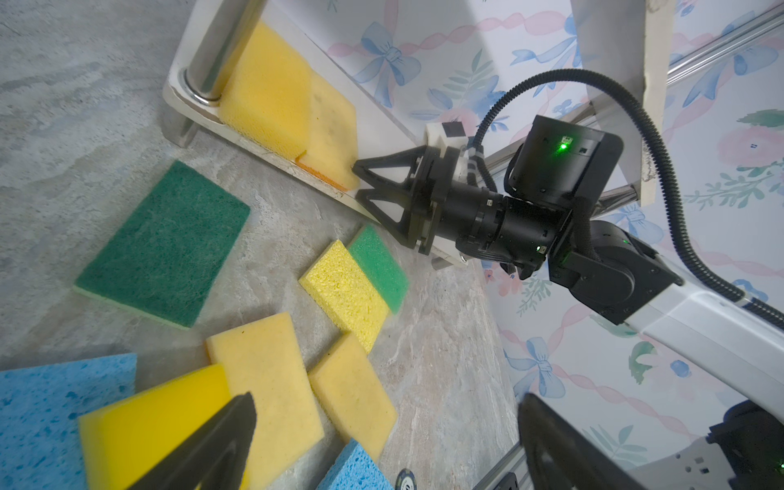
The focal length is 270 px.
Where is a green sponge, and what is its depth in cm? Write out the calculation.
Pixel: (153, 271)
Opposite edges: (130, 308), (213, 183)
Apparent size = sqrt((213 - 130)^2 + (308 - 183)^2) = 150 px
Physical size ≈ 11.4 cm
Depth = focal length * physical size / apparent size = 270 * 11.4 / 150 = 20.5 cm
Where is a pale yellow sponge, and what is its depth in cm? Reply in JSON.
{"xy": [257, 349], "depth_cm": 23.8}
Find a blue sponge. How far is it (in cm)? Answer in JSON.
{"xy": [80, 390], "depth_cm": 15.9}
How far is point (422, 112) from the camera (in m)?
0.698
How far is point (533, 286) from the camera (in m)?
0.788
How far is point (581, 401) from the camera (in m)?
0.668
